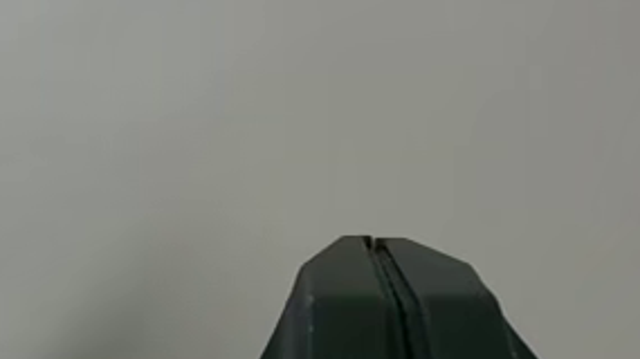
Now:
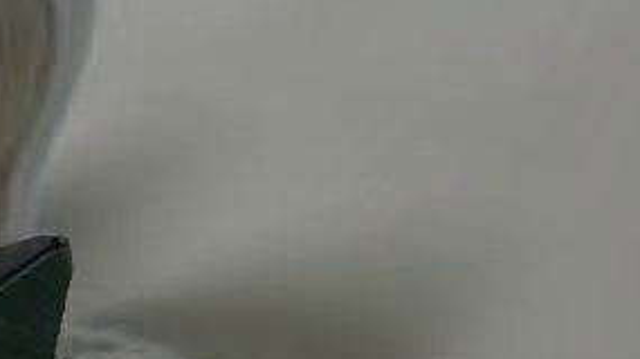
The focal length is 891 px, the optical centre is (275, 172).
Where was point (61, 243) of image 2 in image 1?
on the gripper
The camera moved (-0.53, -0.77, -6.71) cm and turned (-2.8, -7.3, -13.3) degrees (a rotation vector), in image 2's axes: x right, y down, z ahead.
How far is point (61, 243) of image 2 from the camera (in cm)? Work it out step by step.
Match in image 1: it moves with the camera, so can't triangulate
Depth by eye ≈ 10.2 cm
